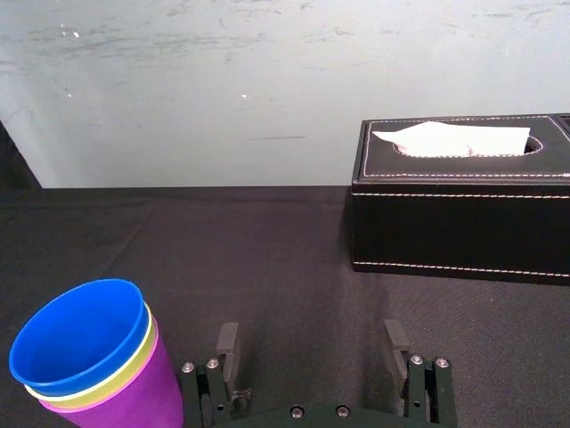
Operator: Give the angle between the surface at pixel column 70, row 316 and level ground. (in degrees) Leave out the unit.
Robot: 82
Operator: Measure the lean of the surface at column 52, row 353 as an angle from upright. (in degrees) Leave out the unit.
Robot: 8
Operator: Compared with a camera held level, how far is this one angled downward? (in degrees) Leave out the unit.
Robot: 35
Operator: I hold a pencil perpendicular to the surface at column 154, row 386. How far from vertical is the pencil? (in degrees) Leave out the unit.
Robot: 83
